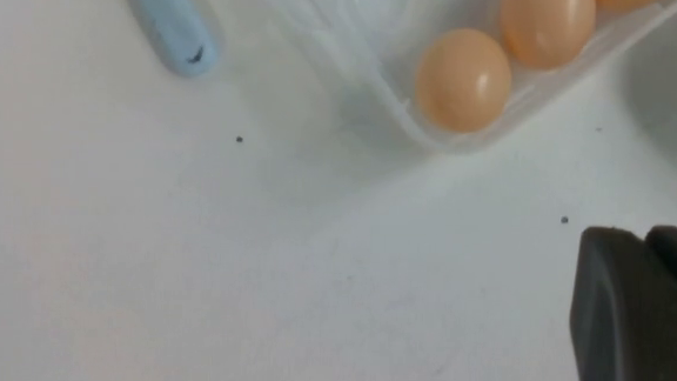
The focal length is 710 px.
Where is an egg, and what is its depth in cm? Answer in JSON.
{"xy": [464, 79], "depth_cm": 30.9}
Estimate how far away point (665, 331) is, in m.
0.08
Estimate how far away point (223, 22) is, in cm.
37.0
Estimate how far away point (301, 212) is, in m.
0.36
